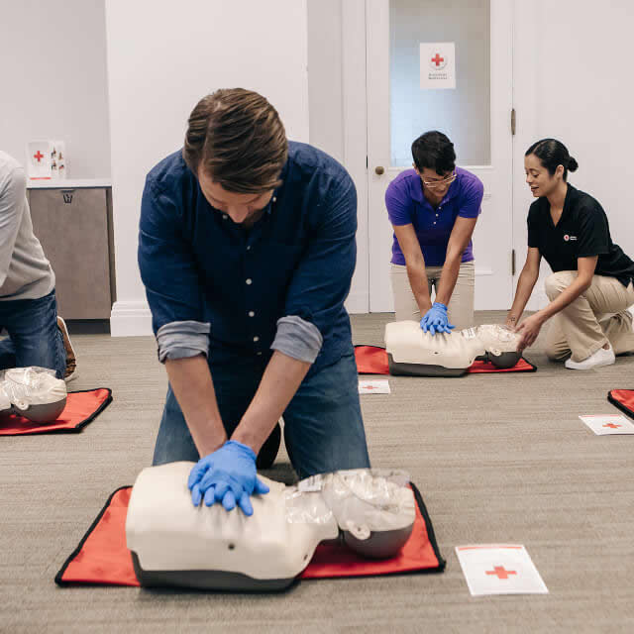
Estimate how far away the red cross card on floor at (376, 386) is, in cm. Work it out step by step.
Endpoints: (358, 387), (390, 387)
Real size ≈ 10.8 cm
Size in pixels = 390 − 358 = 32 px
Focal length ≈ 770 px
Depth = focal length × real size / size in pixels = 770 × 10.8 / 32 = 259.9 cm
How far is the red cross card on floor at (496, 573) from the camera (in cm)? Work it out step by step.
Endpoints: (455, 548), (548, 592)
Real size ≈ 17.1 cm
Size in pixels = √((548 − 455)² + (592 − 548)²) = 103 px
Depth = focal length × real size / size in pixels = 770 × 17.1 / 103 = 127.8 cm
